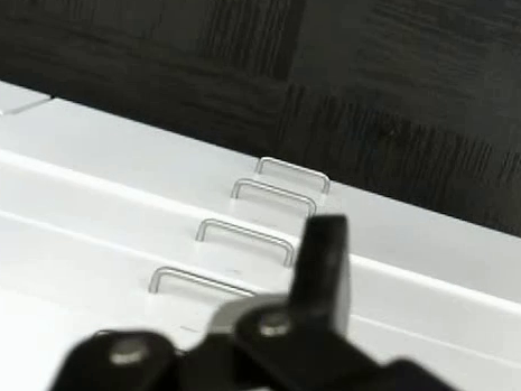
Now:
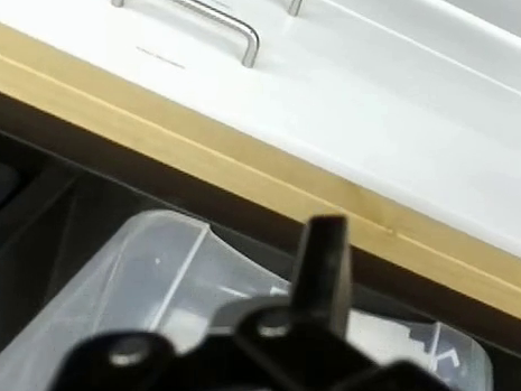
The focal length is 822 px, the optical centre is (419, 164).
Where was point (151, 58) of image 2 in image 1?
out of view
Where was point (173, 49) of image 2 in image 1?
out of view
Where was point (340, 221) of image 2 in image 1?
on the gripper
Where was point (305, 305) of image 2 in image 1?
on the gripper
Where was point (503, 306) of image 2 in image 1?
out of view
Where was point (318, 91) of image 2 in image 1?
out of view
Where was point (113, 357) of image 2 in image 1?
on the gripper
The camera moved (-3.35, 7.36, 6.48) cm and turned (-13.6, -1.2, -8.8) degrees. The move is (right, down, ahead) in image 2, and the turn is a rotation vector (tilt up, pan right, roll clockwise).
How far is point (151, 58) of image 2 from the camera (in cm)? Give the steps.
Match in image 1: out of view, so can't triangulate
Depth by eye ≈ 57.3 cm
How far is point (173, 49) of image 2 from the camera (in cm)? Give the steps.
Match in image 1: out of view, so can't triangulate
Depth by eye ≈ 59.5 cm
